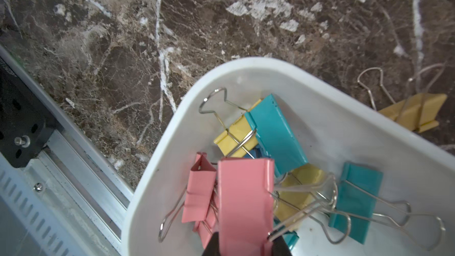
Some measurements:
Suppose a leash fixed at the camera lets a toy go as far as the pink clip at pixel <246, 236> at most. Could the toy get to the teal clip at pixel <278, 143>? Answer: no
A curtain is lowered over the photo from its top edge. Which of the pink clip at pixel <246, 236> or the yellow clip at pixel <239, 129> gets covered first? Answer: the yellow clip
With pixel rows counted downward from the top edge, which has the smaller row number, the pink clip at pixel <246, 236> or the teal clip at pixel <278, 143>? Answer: the teal clip
